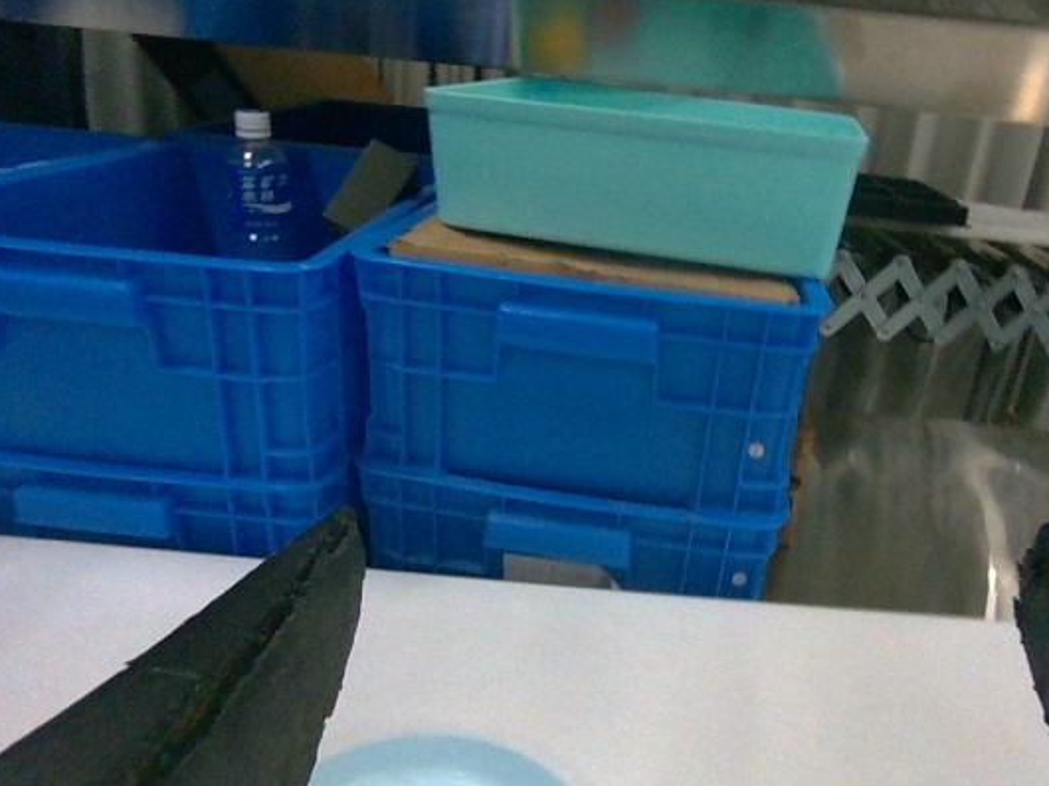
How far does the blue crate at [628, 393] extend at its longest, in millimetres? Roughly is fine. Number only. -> 293
